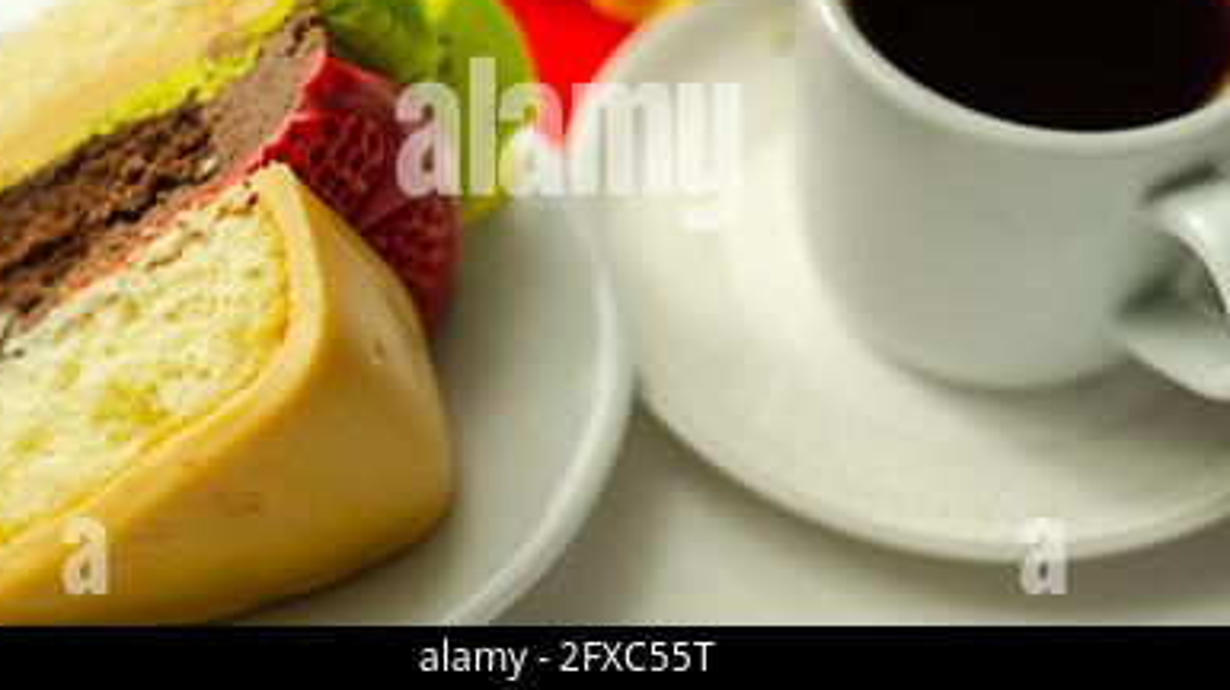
[request] Can you tell how far the yellow fondant bun bottom at (225,461) is from the camera? Answer in centimetres. Number only.
[reply] 31.7
[request] Find the depth of point (854,298). Answer in centimetres. Number only.
[reply] 36.7
[request] How far back from the lens is point (375,512)? Answer in centimetres. Number only.
[reply] 33.5
[request] Looking at this photo, what's the depth of the red fondant strawberry? Answer in centimetres. Number only.
[reply] 34.1
[request] How far does point (624,190) lie from the point of view of this shot? Answer in centimetres. Number only.
[reply] 39.2
[request] Is point (774,263) less than 20 cm from the camera? Yes or no?
[reply] no
[request] The red fondant strawberry at (369,177) is how far from the yellow fondant bun bottom at (225,461)? Answer in centimetres. Number only.
[reply] 4.5
